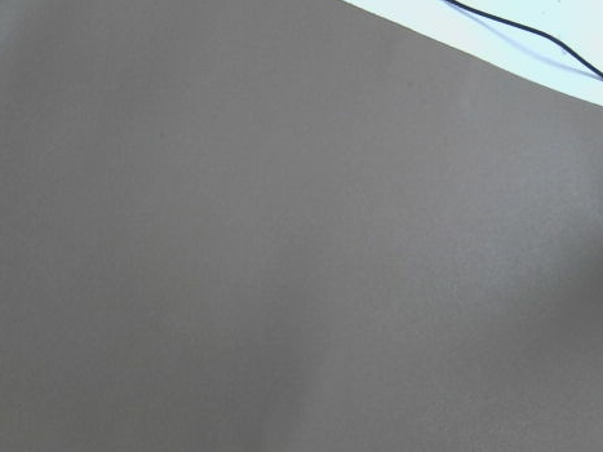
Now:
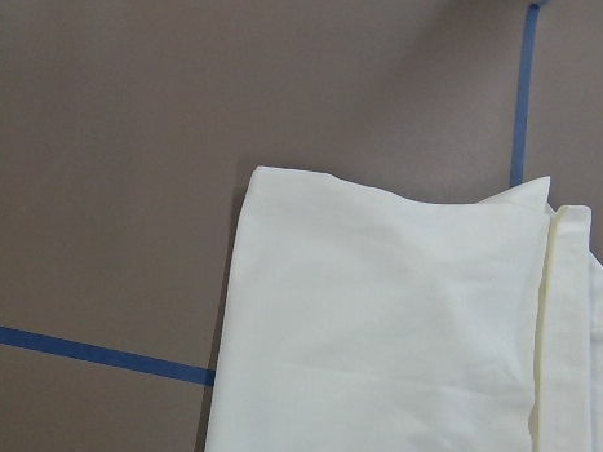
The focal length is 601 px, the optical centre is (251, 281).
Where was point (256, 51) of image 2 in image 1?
[258, 309]
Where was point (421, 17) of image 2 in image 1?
[561, 281]
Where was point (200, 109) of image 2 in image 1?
[129, 411]
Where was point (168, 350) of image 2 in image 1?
out of view
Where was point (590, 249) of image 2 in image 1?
out of view
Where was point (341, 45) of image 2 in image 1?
[415, 317]
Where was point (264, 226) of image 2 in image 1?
out of view
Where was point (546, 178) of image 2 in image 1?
out of view
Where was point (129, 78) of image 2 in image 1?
[10, 333]
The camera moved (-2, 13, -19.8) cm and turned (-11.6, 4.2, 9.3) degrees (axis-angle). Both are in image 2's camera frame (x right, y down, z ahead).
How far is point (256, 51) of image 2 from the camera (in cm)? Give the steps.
Same point in image 1: (258, 309)
Lens distortion: small
Without the rotation = (258, 309) rotated by (11.6, -4.2, -9.3) degrees = (208, 189)
Disparity in y = 189 - 51 = 138 px
Pixels from centre = 189 - 281 = -92 px
Depth = (focal length * move down - pixels from centre * move ahead) / disparity = (601 * 13 - (-92) * (-19.8)) / 138 = (7813 - 1821.6) / 138 = 5991.4 / 138 = 43.4 cm
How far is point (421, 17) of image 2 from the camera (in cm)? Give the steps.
Same point in image 1: (561, 281)
Lens distortion: small
Without the rotation = (561, 281) rotated by (11.6, -4.2, -9.3) degrees = (501, 113)
Disparity in y = 113 - 17 = 96 px
Pixels from centre = 113 - 281 = -168 px
Depth = (focal length * move down - pixels from centre * move ahead) / disparity = (601 * 13 - (-168) * (-19.8)) / 96 = (7813 - 3326.4) / 96 = 4486.6 / 96 = 46.7 cm
